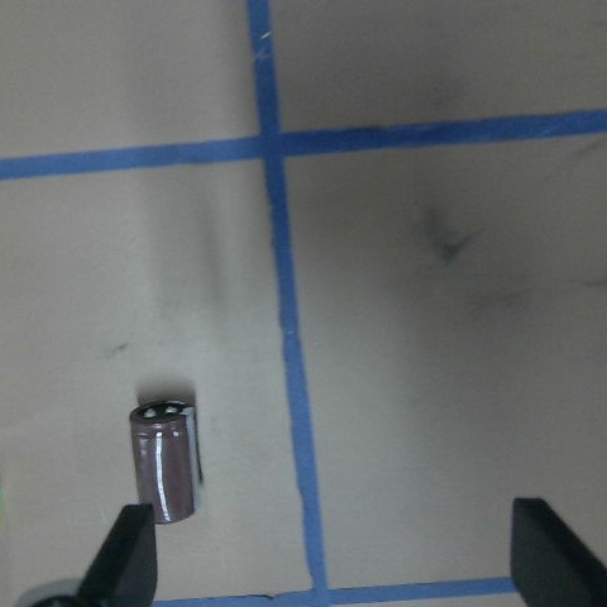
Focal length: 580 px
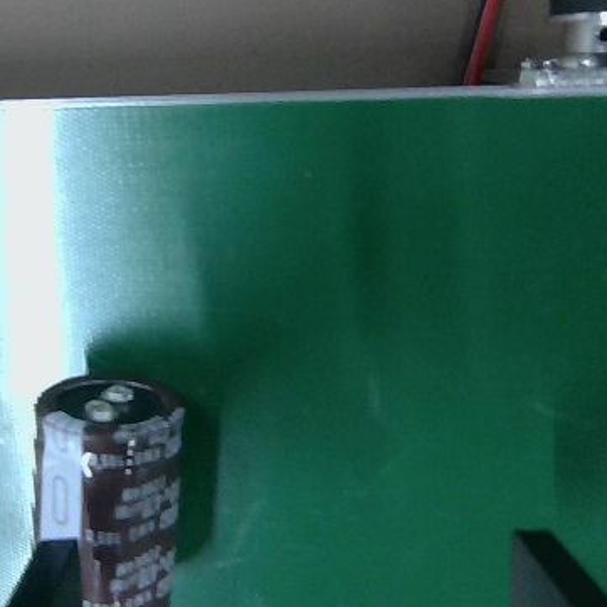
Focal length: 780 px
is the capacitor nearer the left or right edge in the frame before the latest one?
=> Left.
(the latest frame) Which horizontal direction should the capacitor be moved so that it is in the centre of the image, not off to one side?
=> Right.
